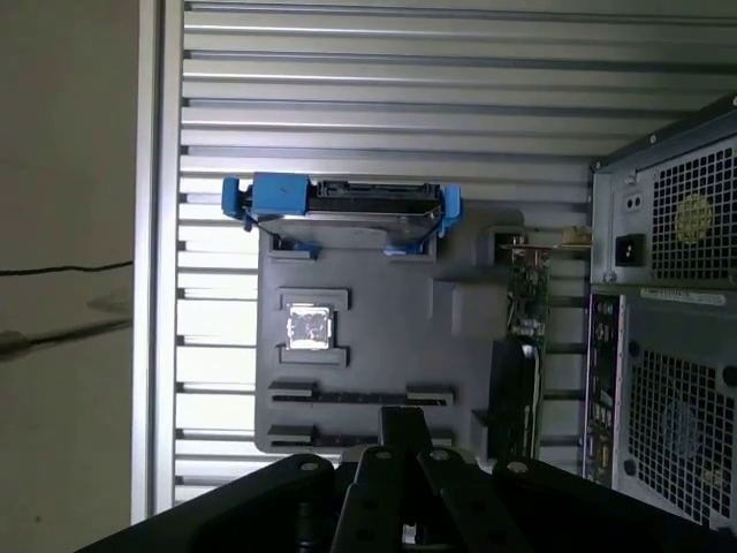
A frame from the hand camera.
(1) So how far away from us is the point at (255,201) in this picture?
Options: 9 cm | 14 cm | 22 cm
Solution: 22 cm
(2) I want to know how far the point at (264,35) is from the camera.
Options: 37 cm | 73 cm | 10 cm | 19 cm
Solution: 37 cm
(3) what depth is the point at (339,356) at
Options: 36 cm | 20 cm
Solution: 36 cm
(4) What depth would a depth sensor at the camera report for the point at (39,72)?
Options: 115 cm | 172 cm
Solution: 115 cm
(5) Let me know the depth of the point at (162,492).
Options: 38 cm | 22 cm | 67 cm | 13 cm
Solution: 38 cm
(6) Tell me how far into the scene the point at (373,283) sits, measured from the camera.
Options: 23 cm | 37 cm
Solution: 37 cm
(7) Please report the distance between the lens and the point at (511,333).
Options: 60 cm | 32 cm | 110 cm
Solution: 32 cm
